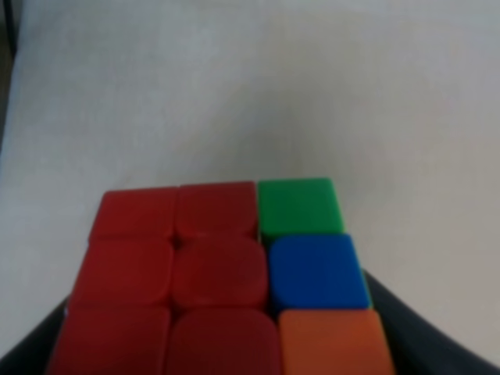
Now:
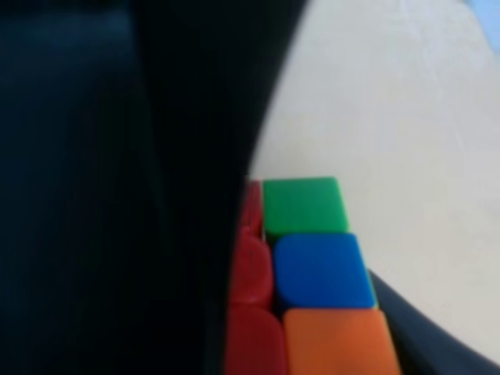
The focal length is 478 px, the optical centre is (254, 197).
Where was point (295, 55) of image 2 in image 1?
out of view
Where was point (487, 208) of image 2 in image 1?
out of view
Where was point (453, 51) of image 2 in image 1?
out of view
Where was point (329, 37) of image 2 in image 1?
out of view
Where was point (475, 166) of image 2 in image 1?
out of view
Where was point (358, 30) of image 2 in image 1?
out of view
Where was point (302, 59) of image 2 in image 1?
out of view
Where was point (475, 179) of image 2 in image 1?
out of view
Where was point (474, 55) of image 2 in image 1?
out of view
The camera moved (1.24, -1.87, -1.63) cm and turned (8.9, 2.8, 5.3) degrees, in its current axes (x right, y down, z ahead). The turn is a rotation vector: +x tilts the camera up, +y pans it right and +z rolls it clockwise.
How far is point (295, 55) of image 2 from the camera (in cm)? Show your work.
In image 1: out of view, so can't triangulate
Depth ≈ 55.0 cm
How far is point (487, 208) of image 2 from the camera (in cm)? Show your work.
In image 1: out of view, so can't triangulate
Depth ≈ 51.4 cm
